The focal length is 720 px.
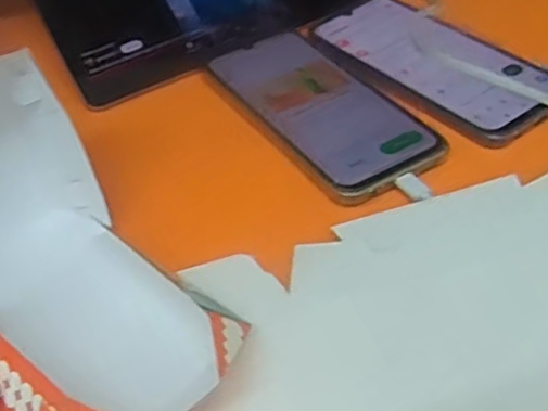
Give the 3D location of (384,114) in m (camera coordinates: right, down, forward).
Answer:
(0.067, -0.056, 0.451)

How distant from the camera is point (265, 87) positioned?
475 mm

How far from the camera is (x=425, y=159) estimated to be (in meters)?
0.420

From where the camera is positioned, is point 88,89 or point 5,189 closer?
point 5,189

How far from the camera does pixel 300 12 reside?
0.533m

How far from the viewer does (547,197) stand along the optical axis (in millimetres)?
392

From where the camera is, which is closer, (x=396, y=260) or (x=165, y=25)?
(x=396, y=260)

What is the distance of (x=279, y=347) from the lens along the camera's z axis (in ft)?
1.098

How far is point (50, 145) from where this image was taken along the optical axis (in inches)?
14.67

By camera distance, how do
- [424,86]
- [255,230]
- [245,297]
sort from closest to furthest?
[245,297] < [255,230] < [424,86]

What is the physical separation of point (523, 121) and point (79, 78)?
0.288 meters

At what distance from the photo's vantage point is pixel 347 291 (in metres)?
0.361

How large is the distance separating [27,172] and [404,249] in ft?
0.664

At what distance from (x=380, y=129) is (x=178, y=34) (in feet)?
0.556

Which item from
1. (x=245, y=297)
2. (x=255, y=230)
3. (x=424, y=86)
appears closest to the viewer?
(x=245, y=297)

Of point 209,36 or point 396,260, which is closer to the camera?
point 396,260

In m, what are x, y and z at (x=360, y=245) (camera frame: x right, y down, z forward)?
(0.045, 0.021, 0.381)

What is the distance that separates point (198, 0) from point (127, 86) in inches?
3.47

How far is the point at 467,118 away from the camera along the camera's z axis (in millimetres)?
446

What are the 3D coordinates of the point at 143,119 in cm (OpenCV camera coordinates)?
(-8.7, -5.7, 46.7)

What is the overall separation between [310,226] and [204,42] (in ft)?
0.621

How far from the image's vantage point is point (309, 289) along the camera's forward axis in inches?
14.25
